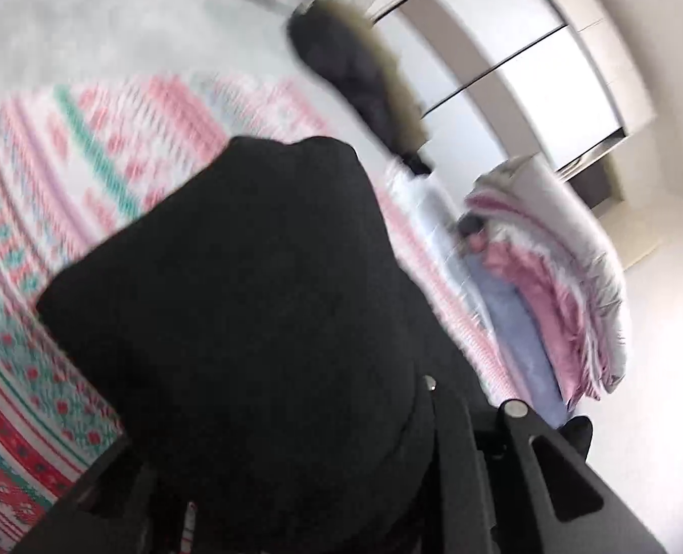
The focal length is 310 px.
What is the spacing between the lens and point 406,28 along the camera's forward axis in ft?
4.849

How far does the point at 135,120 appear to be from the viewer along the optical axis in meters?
0.196

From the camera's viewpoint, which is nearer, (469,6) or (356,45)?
(356,45)

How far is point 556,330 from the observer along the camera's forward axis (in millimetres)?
741

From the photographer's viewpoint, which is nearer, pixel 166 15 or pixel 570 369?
pixel 166 15

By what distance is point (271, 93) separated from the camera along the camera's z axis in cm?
41.7

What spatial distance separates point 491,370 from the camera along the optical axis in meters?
0.683

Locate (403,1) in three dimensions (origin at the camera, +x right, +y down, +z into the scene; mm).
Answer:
(405, -1755, 1360)

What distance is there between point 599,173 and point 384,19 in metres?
2.353

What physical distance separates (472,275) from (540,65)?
176.8 cm

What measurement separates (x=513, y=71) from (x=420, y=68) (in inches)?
25.19

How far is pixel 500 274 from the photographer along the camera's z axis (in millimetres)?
738

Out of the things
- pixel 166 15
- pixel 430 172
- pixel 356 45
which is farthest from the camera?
pixel 430 172

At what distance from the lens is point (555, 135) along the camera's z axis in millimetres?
1594

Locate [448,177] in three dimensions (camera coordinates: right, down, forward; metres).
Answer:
(0.748, -0.682, 1.977)

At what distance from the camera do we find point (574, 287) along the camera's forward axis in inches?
26.97

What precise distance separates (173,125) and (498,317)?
847mm

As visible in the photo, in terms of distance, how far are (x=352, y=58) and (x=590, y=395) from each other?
1.322 metres

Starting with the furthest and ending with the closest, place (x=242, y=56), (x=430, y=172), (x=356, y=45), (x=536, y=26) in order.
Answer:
(x=536, y=26), (x=430, y=172), (x=356, y=45), (x=242, y=56)

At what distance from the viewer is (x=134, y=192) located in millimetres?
181

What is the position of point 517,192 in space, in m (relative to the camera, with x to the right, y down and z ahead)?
(0.463, -0.213, 0.698)

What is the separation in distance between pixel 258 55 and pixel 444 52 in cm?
169.2

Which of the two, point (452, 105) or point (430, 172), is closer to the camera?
point (430, 172)
